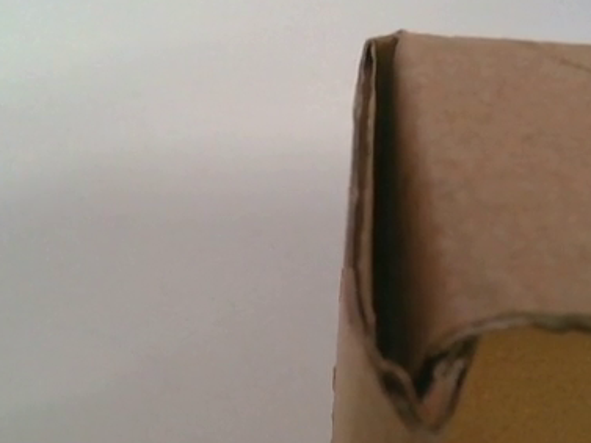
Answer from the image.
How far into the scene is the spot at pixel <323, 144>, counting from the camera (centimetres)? I'd say 20 centimetres.
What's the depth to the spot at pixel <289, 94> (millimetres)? 212 millimetres from the camera.
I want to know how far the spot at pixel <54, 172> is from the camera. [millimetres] Roughly 171 millimetres from the viewpoint.
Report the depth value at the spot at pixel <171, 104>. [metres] Looks like 0.20 metres.
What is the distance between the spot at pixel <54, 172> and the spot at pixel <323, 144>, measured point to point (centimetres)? approx 8 centimetres
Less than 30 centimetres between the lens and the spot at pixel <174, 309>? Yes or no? yes
